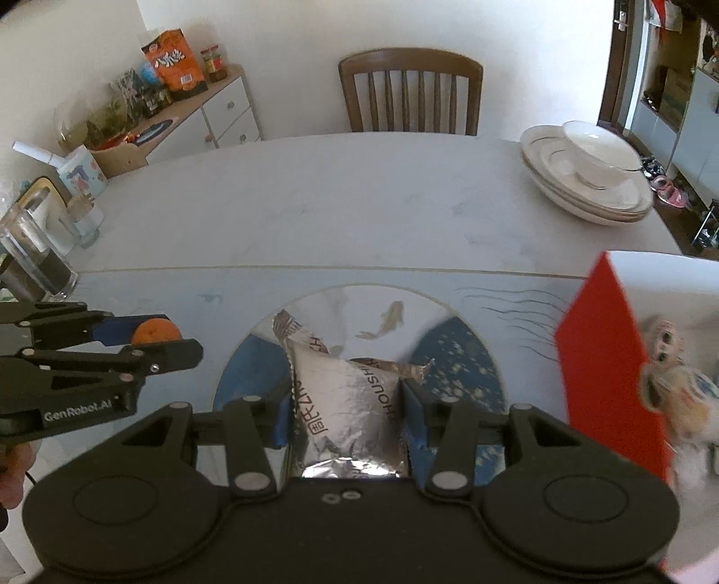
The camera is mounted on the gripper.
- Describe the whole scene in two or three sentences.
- A gripper holds a shiny foil packet above a pale table with a round blue and white design, while a second black gripper reaches in from the left. A stack of plates with a bowl on top and an open red and white box with soft toys inside are on the right. A wooden chair stands at the far side of the table, and a cabinet with assorted items on top is in the back left corner.
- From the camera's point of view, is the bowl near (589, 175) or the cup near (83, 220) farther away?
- The cup.
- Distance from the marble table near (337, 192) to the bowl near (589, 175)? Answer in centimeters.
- About 32.5 cm.
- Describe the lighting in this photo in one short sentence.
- The room is lit fairly evenly, with a bright wall behind the table.
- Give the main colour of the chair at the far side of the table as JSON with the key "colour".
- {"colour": "brown"}
